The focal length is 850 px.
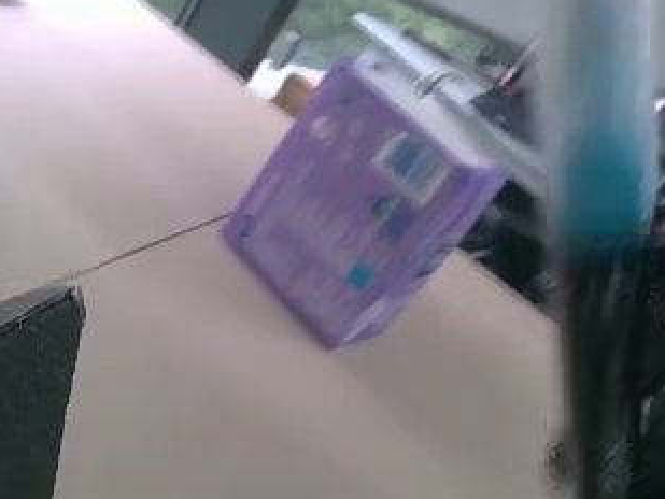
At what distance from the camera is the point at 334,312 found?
1.435 feet

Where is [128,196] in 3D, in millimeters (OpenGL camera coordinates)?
(-109, 28, -454)

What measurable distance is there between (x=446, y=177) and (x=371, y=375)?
11.5cm

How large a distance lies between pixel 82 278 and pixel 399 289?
0.514 ft

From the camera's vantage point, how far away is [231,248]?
0.48 metres

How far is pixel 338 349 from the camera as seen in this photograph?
45.4 cm

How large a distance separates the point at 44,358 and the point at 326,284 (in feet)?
1.17

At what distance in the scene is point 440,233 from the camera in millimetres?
413

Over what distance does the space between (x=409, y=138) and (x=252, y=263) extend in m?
0.11

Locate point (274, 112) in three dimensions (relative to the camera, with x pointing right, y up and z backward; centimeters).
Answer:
(-4.8, 11.3, -71.0)

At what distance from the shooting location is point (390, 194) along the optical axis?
1.393 ft

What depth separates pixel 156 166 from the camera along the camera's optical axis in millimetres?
503

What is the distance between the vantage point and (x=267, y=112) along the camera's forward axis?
70.0 cm

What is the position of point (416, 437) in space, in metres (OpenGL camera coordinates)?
(0.042, -0.095, -0.427)

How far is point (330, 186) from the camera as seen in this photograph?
1.461 ft

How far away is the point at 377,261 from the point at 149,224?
0.12 m

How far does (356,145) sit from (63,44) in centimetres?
25.6

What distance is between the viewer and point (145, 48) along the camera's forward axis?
26.30 inches
